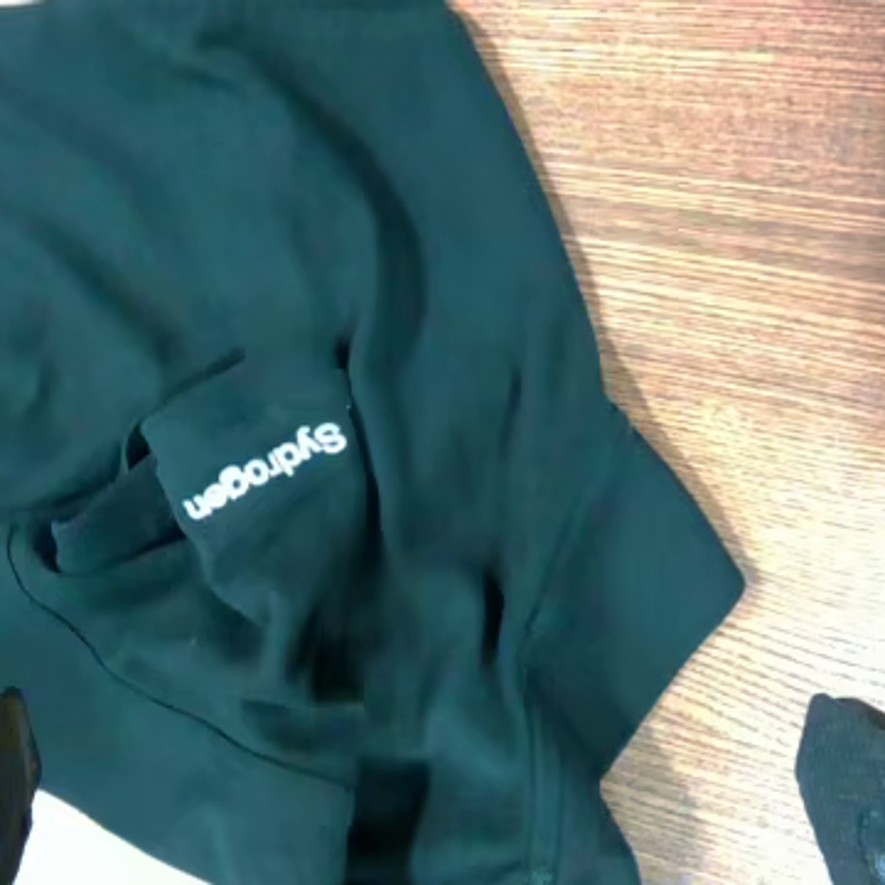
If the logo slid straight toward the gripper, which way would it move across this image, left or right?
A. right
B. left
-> A
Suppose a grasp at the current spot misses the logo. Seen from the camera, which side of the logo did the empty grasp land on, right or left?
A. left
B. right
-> B
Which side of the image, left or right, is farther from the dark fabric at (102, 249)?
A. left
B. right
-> B
